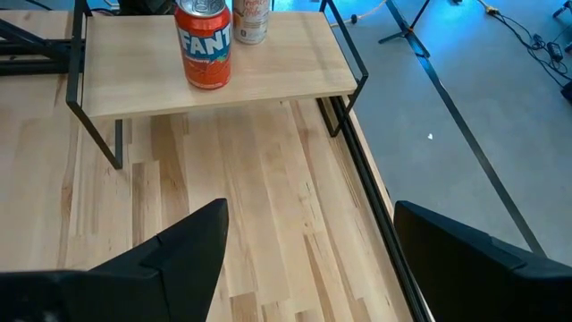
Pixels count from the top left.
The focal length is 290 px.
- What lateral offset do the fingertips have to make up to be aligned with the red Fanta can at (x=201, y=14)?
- left: 11.2 cm
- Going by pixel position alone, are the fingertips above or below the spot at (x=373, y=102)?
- below
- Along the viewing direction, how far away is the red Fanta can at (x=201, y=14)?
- 32.2 cm
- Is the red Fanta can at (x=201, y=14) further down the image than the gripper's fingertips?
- no
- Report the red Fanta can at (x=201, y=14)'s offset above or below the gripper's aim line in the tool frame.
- up: 9.6 cm
